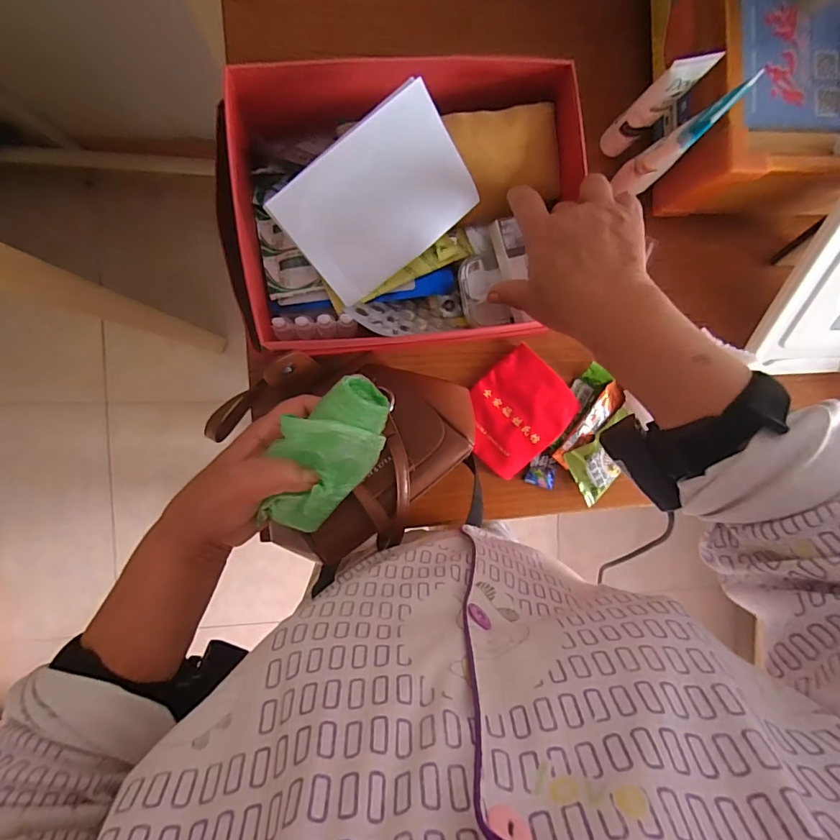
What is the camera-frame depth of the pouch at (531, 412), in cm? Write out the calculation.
Opposite edges: (473, 453), (559, 375)
True size across the line of sight ≈ 12.2 cm
Size in pixels = √((559 - 473)² + (453 - 375)²) = 116 px
Focal length ≈ 460 px
Distance = focal length × true size / size in pixels = 460 × 12.2 / 116 = 48.4 cm
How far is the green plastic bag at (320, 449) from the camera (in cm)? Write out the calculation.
Opposite edges: (380, 390), (258, 519)
True size across the line of sight ≈ 12.4 cm
Size in pixels = √((380 - 258)² + (519 - 390)²) = 178 px
Distance = focal length × true size / size in pixels = 460 × 12.4 / 178 = 32.0 cm
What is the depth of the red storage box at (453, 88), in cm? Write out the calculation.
Opposite edges: (227, 168), (588, 168)
True size across the line of sight ≈ 30.8 cm
Size in pixels = 588 - 227 = 361 px
Distance = focal length × true size / size in pixels = 460 × 30.8 / 361 = 39.2 cm
